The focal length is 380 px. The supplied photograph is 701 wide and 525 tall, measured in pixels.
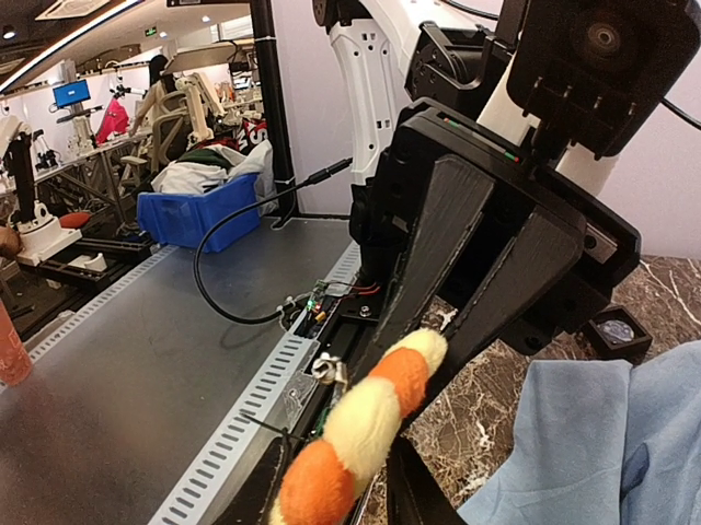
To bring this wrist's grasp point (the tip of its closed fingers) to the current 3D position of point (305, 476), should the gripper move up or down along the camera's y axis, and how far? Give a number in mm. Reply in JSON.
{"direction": "up", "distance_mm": 17}

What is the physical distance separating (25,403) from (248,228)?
0.49 m

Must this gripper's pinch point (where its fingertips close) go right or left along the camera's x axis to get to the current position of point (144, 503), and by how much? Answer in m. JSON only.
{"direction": "left", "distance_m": 0.167}

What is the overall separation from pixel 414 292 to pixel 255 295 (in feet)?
1.46

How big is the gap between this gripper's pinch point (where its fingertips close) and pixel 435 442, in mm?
233

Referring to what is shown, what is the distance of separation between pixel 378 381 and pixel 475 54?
21.3cm

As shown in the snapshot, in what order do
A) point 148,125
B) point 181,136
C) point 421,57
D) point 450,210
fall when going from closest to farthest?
point 450,210 < point 421,57 < point 181,136 < point 148,125

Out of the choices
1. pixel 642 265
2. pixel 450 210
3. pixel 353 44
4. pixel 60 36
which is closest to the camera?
pixel 450 210

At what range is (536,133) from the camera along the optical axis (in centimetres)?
10.4

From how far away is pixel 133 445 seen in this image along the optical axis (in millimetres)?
296

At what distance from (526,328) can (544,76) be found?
0.10 meters

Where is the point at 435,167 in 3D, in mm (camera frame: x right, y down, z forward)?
(28, -29, 107)

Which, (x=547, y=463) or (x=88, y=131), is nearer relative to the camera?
(x=547, y=463)

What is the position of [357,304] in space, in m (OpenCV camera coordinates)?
(0.021, 0.051, 0.466)

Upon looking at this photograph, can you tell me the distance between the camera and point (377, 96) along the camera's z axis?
0.38 m

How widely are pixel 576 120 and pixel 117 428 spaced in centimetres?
42.6

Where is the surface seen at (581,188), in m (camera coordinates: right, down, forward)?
(0.083, -0.026, 0.110)

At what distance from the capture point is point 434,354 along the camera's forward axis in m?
0.08

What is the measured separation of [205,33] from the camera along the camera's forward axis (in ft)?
13.43

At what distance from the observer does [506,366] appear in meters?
0.35

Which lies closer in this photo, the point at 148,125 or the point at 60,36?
the point at 148,125

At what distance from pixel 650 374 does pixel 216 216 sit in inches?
25.17

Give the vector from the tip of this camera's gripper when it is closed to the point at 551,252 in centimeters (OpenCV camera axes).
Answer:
(5.9, -5.5, 0.0)

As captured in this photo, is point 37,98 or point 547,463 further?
point 37,98

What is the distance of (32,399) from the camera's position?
0.34m

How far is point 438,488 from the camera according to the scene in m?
0.07

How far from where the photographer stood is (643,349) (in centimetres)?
32.1
